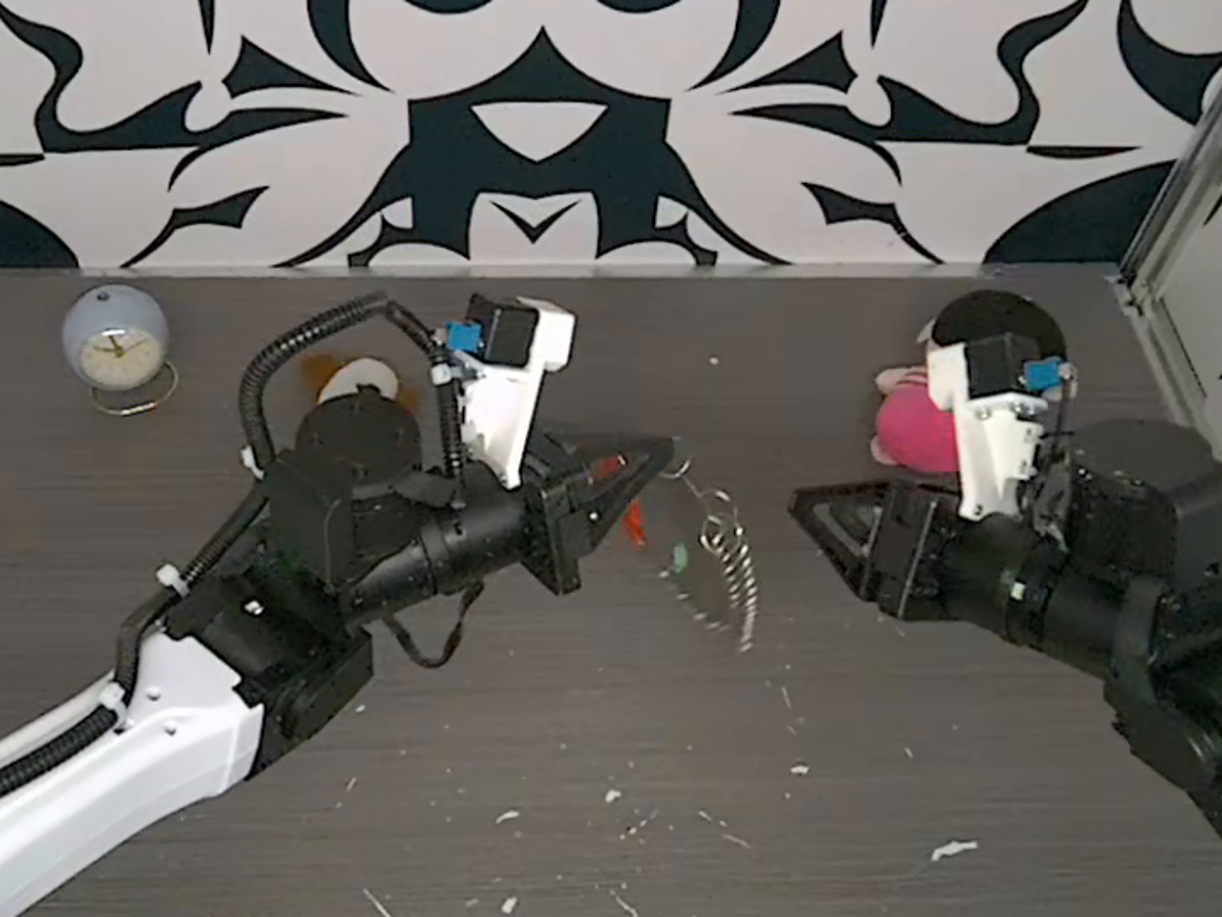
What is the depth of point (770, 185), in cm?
122.1
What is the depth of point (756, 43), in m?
1.11
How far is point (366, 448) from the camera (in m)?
0.58
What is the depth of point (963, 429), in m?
0.65
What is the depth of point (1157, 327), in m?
1.28
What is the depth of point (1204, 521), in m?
0.53
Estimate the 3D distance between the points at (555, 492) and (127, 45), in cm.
67.3
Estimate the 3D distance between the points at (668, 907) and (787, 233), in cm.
66.2
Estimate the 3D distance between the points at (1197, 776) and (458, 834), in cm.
51.5
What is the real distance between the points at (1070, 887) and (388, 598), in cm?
55.9
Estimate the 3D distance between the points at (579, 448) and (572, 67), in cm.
55.9
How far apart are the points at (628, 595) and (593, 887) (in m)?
0.21
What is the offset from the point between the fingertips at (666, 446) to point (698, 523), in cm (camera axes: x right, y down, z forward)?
1.9, 4.3, 0.9
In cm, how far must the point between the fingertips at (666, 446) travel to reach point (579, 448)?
7.0
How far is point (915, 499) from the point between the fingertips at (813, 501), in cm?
10.4
